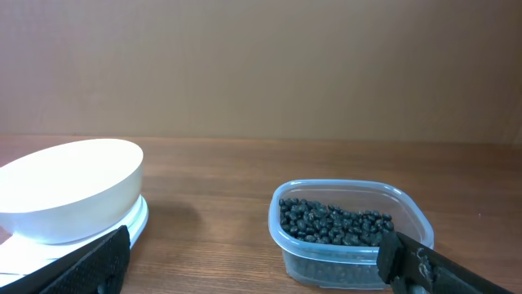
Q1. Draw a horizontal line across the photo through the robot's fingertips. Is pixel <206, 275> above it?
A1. No.

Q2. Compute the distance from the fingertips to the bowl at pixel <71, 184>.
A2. 15.4 in.

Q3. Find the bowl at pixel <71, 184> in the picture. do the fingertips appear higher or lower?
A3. Lower.

